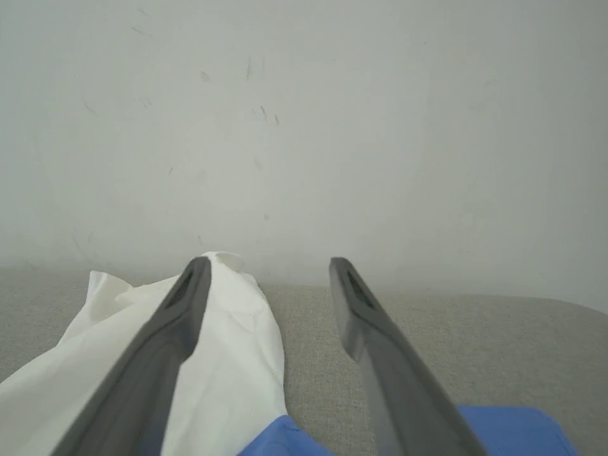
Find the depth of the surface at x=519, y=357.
Approx. 30.7 centimeters
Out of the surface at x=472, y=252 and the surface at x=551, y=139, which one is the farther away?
The surface at x=472, y=252
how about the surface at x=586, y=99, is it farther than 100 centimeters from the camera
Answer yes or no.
No
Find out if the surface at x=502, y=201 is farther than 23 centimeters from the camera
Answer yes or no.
Yes
